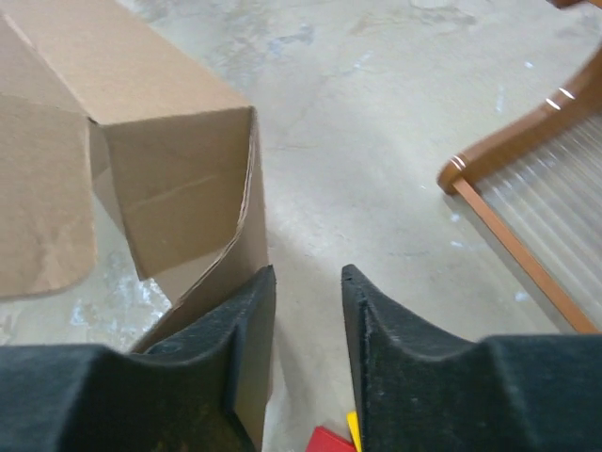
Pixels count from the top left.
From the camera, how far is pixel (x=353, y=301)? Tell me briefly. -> I'd estimate 11.6cm.
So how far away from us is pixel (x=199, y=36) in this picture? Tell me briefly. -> 45.8cm.
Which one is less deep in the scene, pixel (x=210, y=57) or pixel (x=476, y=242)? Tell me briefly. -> Closer: pixel (x=476, y=242)
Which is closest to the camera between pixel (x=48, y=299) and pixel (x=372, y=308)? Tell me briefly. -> Pixel (x=372, y=308) is closest.
